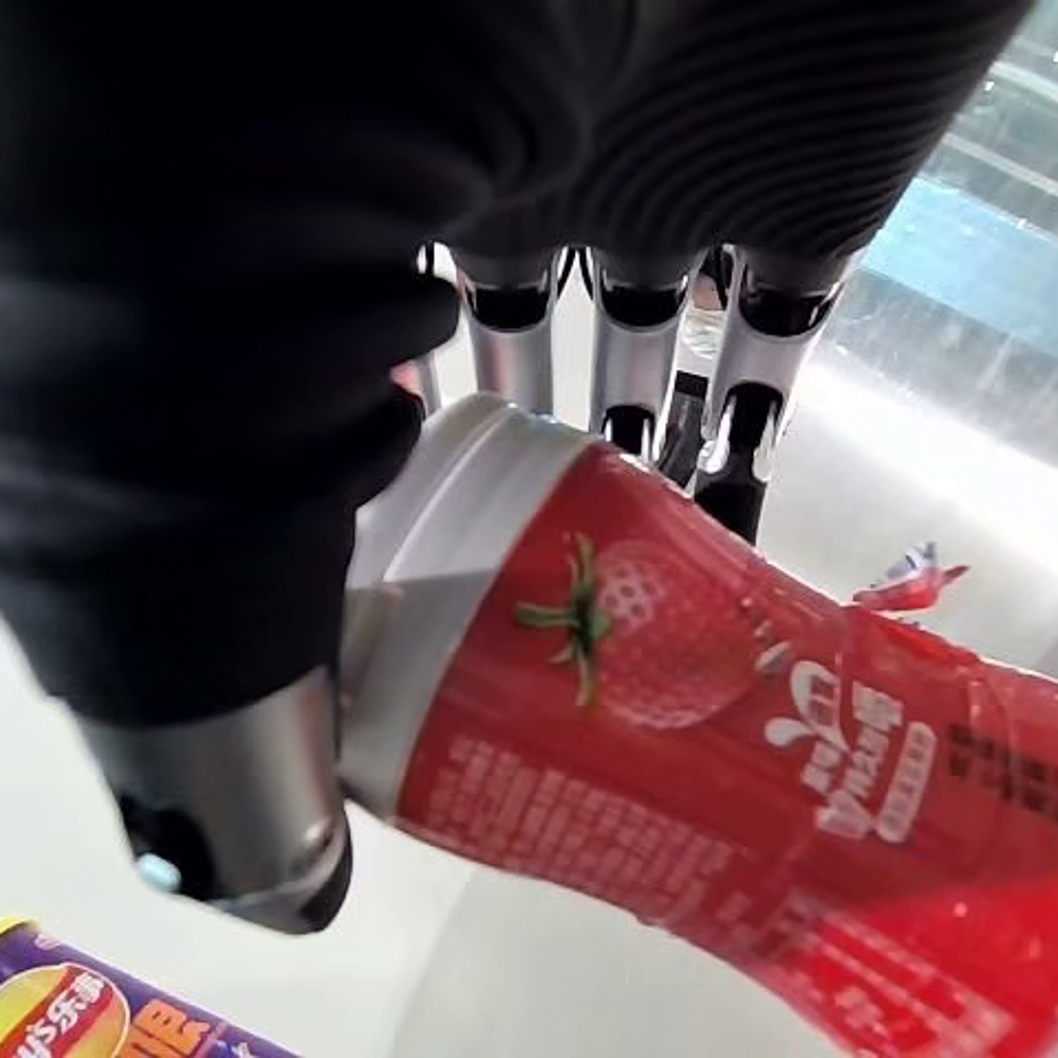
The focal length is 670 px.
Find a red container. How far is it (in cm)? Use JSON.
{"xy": [607, 706], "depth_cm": 9.0}
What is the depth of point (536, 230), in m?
0.091
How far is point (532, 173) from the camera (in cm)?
6.0
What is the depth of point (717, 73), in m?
0.065
